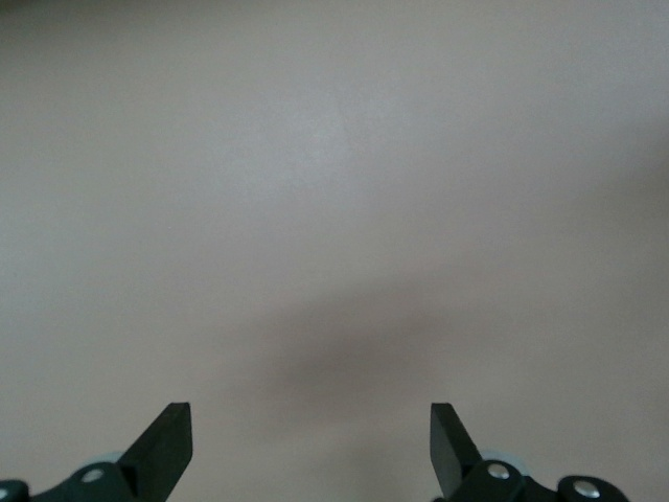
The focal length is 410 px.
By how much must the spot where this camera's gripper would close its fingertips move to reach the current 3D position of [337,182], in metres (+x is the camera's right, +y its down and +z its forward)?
(0.009, -0.163, 0.398)

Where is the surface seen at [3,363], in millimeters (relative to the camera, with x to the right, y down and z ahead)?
(-490, 158, 590)

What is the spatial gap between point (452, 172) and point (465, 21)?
195mm

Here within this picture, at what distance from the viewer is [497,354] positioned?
0.594 metres

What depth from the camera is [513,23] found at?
1.733ft

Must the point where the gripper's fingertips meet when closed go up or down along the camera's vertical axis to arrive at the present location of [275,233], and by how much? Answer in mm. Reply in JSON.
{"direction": "up", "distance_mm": 93}

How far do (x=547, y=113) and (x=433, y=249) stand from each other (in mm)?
239

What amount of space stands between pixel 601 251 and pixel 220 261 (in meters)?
0.544

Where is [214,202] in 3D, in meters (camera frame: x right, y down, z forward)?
(-0.172, -0.074, 0.565)

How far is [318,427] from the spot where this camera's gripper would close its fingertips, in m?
0.484

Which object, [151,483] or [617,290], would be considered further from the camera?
[617,290]

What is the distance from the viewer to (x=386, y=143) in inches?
21.84

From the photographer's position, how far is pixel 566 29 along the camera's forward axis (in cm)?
52.9

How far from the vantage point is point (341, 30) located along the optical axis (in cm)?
53.1

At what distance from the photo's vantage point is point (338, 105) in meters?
0.546

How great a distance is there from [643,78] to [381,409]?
1.913ft

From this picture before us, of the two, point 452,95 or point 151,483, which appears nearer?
point 151,483

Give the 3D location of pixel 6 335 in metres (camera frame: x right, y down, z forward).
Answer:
(-0.482, 0.116, 0.585)

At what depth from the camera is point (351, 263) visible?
0.578m

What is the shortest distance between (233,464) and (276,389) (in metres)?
0.138

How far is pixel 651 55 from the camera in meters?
0.533

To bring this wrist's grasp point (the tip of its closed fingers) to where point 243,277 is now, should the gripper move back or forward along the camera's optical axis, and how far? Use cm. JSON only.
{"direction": "forward", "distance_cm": 41.5}

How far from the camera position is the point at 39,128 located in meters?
0.546

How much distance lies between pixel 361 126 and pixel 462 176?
156 mm
